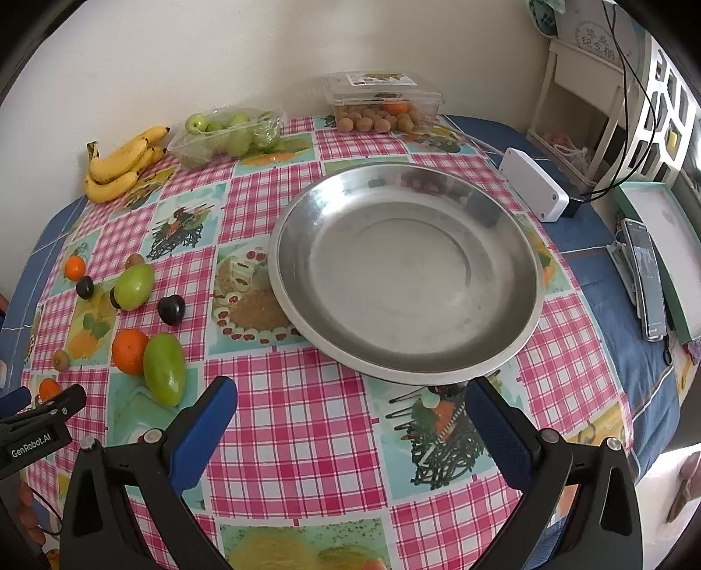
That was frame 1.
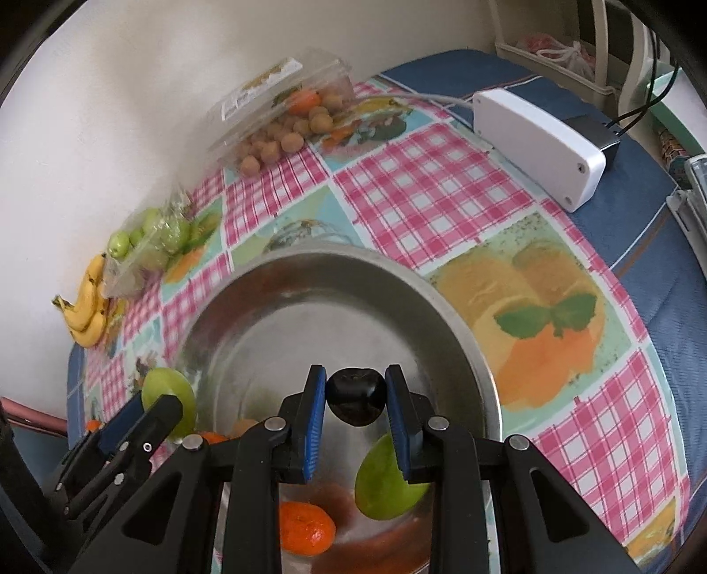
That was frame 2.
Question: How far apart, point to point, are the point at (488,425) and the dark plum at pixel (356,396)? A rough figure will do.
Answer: 61 millimeters

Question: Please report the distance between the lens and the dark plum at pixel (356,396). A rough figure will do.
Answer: 111 millimeters

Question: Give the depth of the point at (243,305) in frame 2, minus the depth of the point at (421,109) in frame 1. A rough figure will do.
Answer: -136 millimeters

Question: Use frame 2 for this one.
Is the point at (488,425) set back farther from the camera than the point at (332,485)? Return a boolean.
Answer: false

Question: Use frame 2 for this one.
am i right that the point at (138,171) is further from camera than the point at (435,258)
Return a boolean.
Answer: true

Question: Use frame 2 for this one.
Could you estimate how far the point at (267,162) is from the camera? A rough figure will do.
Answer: 283 millimeters

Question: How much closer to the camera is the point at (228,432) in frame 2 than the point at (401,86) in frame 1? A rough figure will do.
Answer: 131 millimeters

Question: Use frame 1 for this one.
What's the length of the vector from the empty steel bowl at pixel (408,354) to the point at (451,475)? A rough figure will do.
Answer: 98 millimeters

